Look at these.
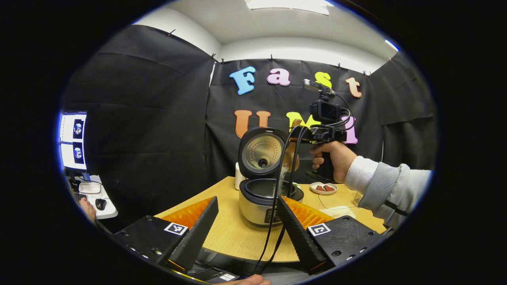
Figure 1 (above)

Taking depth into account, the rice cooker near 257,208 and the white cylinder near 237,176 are 38.7 centimetres apart.
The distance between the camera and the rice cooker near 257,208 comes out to 34.1 centimetres.
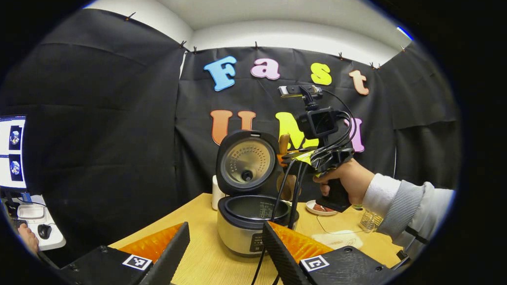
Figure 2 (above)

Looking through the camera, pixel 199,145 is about 101.0 centimetres away.
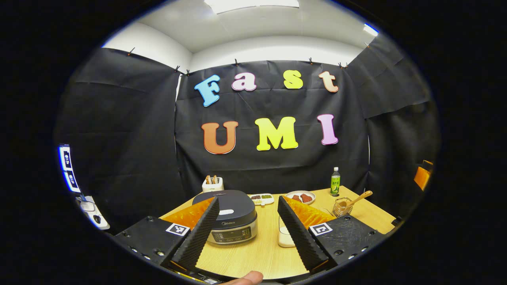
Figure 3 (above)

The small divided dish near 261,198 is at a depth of 74.9 centimetres.
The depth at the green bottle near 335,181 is 60.1 centimetres.
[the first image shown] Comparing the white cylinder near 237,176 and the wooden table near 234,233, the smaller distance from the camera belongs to the wooden table.
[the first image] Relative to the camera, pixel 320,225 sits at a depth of 6.7 centimetres.
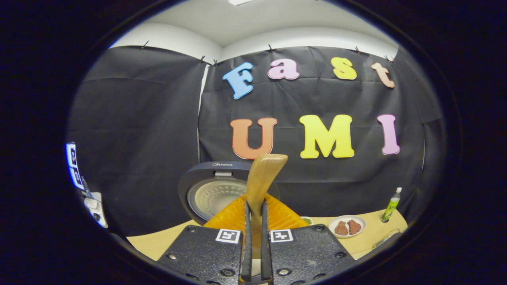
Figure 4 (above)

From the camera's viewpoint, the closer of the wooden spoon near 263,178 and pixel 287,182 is the wooden spoon near 263,178.
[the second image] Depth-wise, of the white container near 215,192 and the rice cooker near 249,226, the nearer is the rice cooker.
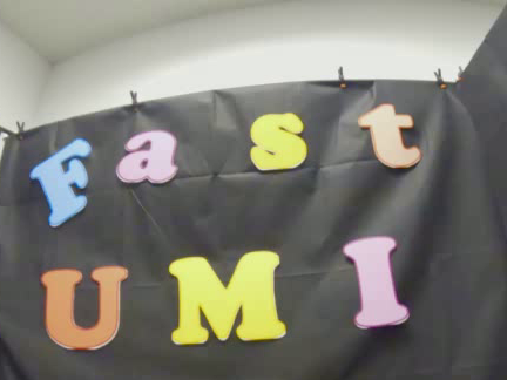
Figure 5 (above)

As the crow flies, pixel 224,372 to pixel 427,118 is 124.2 centimetres.
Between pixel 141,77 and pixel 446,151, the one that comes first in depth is pixel 446,151.
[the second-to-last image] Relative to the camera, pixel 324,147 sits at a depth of 68.0 centimetres.
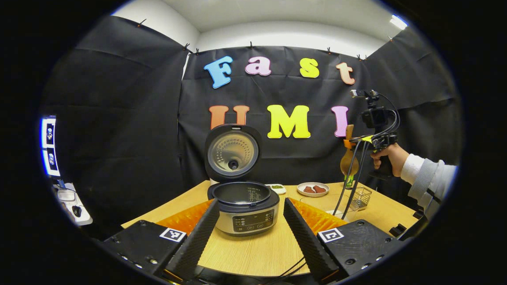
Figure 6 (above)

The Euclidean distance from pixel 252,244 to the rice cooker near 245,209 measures 13.9 centimetres.
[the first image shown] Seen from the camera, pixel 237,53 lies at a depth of 122.8 centimetres.
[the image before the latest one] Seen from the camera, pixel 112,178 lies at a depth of 133.0 centimetres.
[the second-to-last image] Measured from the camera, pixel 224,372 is 96.6 centimetres away.
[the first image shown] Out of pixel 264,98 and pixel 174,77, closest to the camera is pixel 174,77.
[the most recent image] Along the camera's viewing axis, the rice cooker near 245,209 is 33.5 centimetres out.
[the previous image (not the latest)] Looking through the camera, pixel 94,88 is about 229.4 centimetres away.
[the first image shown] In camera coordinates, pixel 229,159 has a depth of 104.5 centimetres.
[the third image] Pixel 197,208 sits 10.4 centimetres from the camera.
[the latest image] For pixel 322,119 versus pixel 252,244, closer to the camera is pixel 252,244.
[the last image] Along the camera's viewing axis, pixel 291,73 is 102.4 centimetres out.
